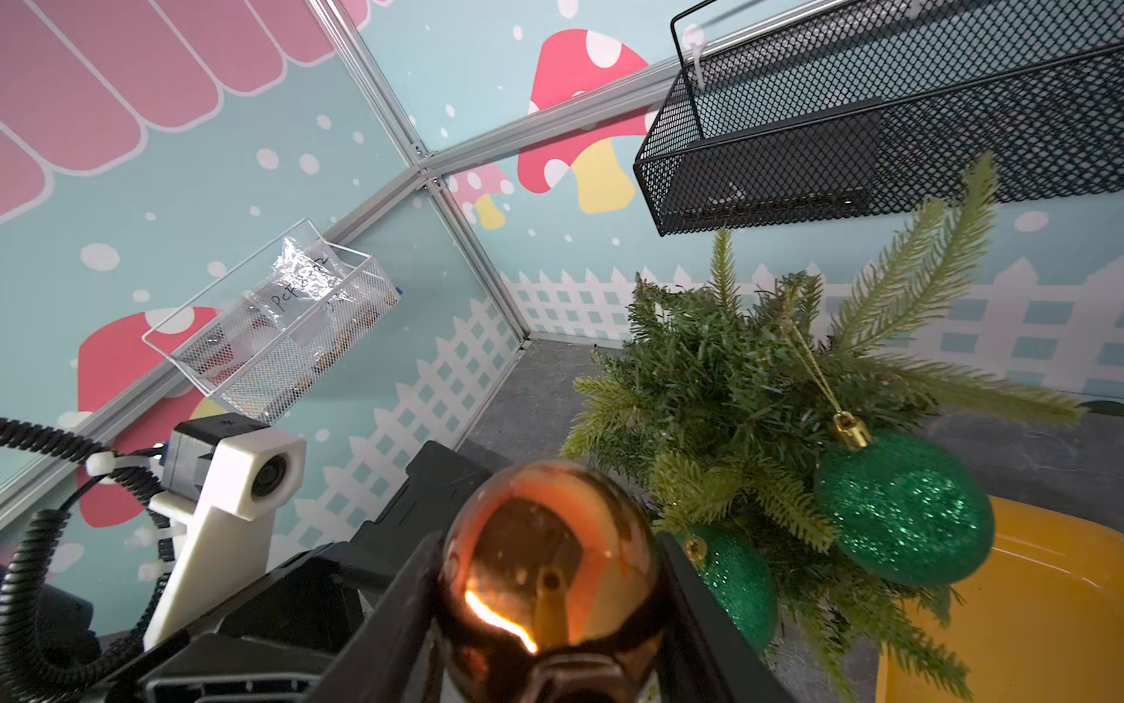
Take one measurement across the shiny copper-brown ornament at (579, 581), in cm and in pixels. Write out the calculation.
Physical size ≈ 4.3 cm
Edge pixels: (440, 581), (661, 581)
Size in the image = 661 − 440 = 221 px
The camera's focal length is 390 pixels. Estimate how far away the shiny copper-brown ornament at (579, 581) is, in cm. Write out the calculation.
Depth = focal length × physical size / size in the image = 390 × 4.3 / 221 = 7.6 cm
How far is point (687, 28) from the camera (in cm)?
40.3
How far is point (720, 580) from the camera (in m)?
0.18
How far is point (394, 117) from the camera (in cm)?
71.2
